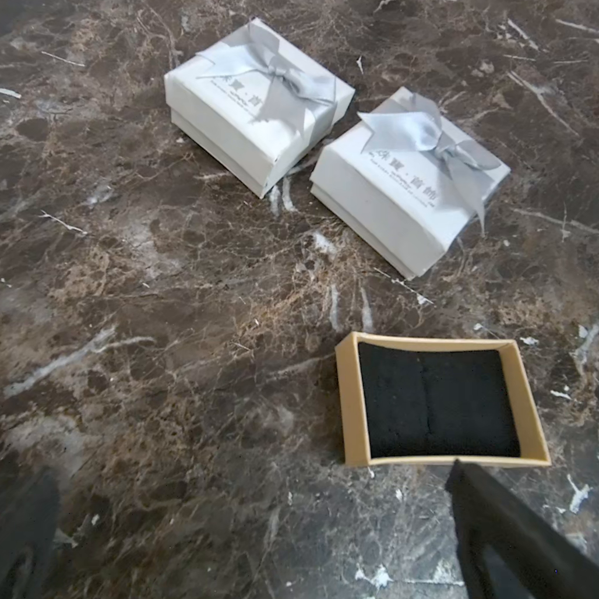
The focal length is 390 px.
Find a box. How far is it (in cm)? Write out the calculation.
Pixel: (492, 402)
Opposite edges: (340, 399), (533, 399)
Size in the image = 533 - 340 = 193 px
Physical size: about 8.1 cm
Depth = focal length * physical size / size in the image = 390 * 8.1 / 193 = 16.4 cm
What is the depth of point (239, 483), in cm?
15.7
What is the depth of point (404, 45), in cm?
30.7
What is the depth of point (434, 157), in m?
0.20
